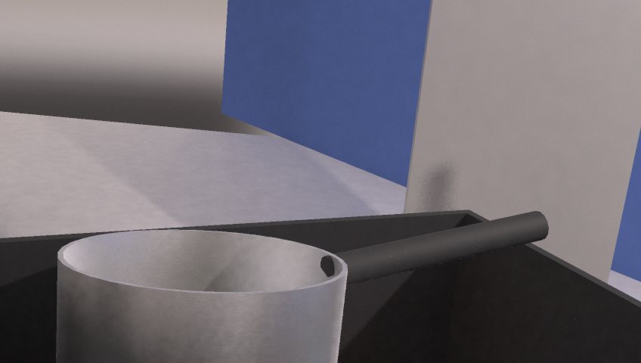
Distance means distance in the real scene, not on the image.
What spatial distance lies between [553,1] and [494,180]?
46.3 cm

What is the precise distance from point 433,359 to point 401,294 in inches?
3.25

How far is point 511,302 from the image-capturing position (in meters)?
0.603

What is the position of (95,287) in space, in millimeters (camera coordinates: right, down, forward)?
(-114, 54, 379)

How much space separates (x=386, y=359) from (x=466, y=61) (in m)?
1.303

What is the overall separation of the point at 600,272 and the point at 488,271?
1504 mm

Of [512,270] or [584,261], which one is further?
[584,261]

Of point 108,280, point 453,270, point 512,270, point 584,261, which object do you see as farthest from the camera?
point 584,261

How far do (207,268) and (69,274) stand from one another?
5.81 inches

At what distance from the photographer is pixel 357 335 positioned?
0.640m

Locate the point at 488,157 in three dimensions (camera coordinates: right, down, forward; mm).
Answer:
(429, -61, 1912)

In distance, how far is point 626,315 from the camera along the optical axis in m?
0.498

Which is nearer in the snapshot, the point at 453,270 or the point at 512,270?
the point at 512,270

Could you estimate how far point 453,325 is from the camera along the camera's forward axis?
26.66 inches

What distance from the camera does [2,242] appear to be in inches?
19.41

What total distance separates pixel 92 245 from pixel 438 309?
326 millimetres

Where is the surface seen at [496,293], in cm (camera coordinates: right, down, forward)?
(14.5, 9.2, 62.0)

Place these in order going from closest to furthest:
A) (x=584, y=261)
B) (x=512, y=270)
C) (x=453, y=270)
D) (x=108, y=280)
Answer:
(x=108, y=280) → (x=512, y=270) → (x=453, y=270) → (x=584, y=261)

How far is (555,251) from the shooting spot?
6.495ft

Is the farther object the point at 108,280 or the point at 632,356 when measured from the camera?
the point at 632,356

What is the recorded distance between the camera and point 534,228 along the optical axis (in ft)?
1.763

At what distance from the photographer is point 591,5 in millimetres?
1808

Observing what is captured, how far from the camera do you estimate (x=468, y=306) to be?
2.151ft
